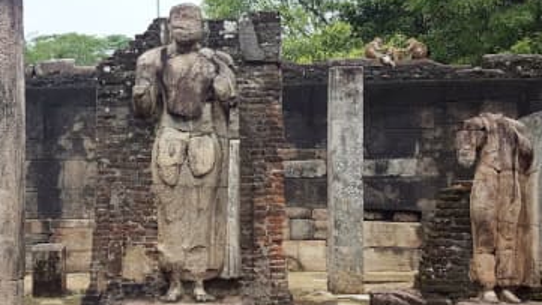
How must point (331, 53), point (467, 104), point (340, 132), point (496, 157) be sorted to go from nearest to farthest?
point (496, 157) < point (340, 132) < point (467, 104) < point (331, 53)

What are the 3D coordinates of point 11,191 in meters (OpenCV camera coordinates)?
(-2.57, 0.39, 6.26)

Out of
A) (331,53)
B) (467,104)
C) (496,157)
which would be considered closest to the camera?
(496,157)

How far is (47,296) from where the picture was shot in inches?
322

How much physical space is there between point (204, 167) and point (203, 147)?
0.19 meters

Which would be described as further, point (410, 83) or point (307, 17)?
point (307, 17)

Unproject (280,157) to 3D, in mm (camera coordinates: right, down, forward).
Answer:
(91, 47, 7109)

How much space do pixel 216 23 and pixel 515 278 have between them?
13.2 feet

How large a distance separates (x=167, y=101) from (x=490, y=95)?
6.32 m

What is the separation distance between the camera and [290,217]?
1101 centimetres

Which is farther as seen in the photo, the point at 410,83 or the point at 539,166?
the point at 410,83

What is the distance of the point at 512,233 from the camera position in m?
6.67

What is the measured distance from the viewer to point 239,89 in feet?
23.4

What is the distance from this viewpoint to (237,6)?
2052cm

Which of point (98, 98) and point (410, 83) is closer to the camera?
point (98, 98)

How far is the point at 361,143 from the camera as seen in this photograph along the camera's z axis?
892 centimetres

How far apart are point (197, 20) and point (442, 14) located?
8.16 m

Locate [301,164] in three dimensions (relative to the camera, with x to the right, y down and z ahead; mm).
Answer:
(490, 198, 10992)

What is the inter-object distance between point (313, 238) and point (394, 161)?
6.02 ft

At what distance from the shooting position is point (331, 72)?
9020 mm

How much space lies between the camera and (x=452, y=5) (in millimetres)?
12984

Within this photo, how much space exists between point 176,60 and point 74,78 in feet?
14.8

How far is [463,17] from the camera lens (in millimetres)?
13213
